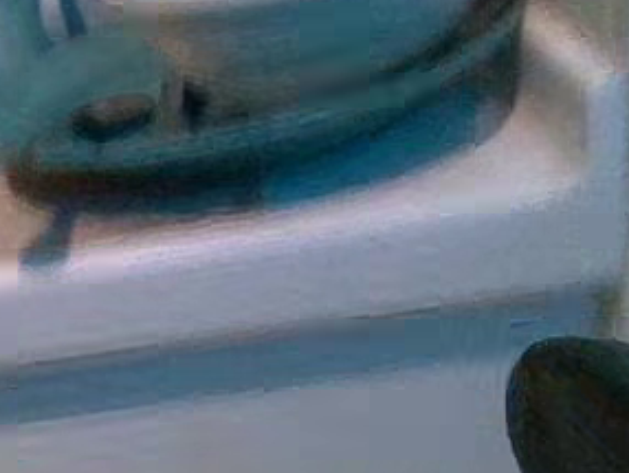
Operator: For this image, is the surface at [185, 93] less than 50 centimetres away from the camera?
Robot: Yes
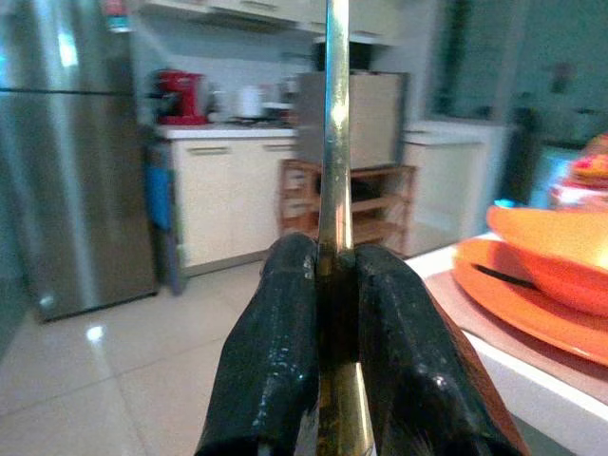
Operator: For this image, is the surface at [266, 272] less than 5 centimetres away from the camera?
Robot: No
